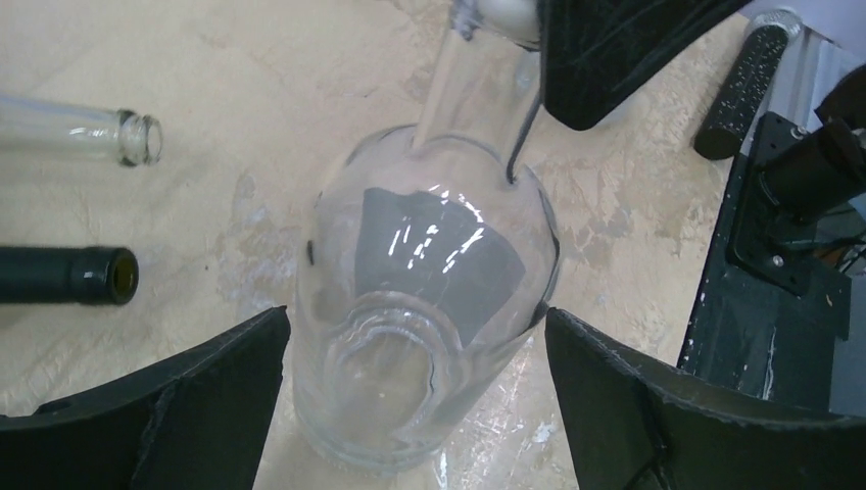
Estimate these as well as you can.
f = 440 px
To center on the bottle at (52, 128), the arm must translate left.
